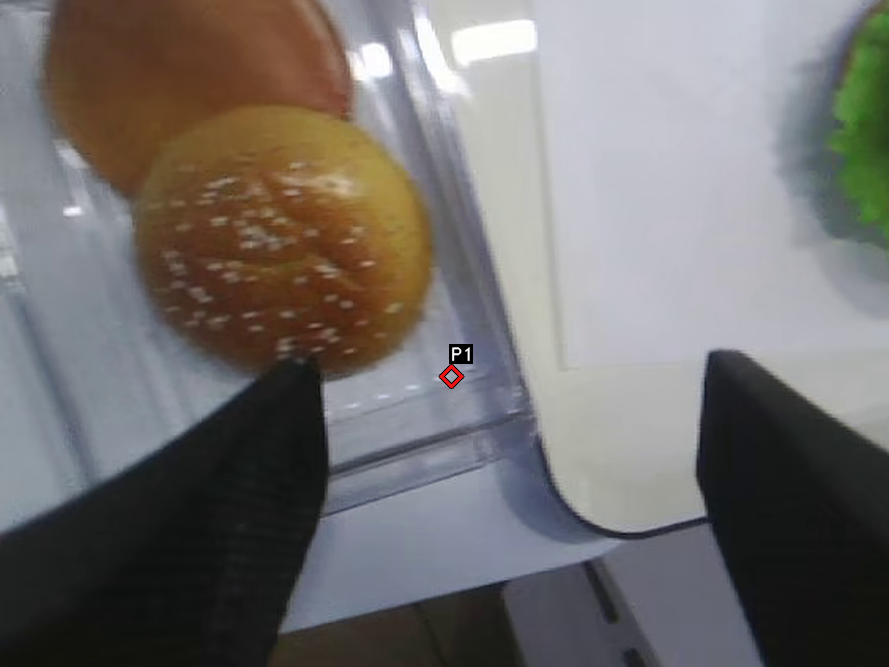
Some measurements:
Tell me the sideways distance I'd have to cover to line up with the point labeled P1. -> Left by 1.9 centimetres
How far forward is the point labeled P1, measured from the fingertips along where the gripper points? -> 14.4 centimetres
